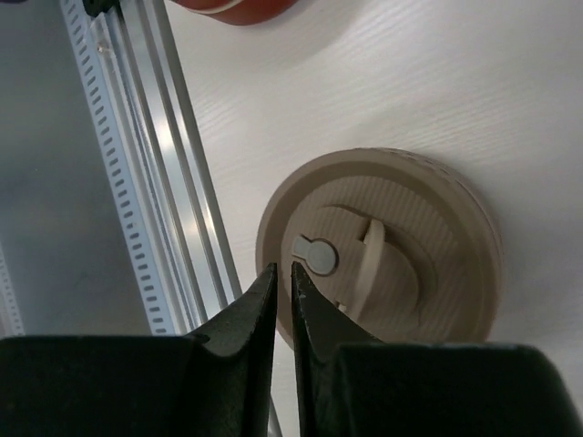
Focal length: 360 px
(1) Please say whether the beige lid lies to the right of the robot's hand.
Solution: Yep.
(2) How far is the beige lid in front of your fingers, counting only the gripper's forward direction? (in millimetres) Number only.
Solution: 14
